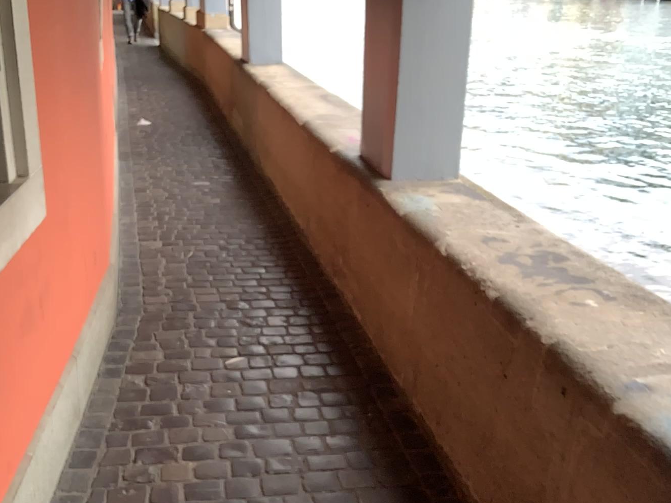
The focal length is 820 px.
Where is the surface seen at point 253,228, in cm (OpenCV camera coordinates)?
(-45, -12, 441)

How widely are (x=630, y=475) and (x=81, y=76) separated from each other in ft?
6.35

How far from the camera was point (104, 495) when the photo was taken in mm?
2154

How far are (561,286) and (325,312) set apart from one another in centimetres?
142

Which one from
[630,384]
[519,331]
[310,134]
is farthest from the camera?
[310,134]

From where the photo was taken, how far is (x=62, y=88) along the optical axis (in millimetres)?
2285

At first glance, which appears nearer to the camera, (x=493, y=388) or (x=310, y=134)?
(x=493, y=388)

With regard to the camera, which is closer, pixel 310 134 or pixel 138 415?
pixel 138 415

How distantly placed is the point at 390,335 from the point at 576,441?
4.29 ft

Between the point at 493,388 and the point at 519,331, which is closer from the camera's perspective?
the point at 519,331

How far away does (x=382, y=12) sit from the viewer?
3.09 meters

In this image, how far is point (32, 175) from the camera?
1.91 meters

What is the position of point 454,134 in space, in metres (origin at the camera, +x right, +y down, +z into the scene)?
(0.45, -0.44, 3.14)

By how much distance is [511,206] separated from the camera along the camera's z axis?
9.28ft

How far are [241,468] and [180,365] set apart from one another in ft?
2.21

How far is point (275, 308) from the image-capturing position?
3.39 metres

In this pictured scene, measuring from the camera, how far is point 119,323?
3162mm

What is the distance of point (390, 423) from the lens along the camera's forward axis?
8.50 feet

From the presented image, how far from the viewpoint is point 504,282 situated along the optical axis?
214 cm

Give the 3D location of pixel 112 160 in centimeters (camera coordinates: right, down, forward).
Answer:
(-93, -38, 337)

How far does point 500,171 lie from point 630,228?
25.2 inches

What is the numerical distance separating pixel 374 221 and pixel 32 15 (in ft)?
5.00

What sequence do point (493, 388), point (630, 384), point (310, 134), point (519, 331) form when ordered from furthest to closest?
1. point (310, 134)
2. point (493, 388)
3. point (519, 331)
4. point (630, 384)
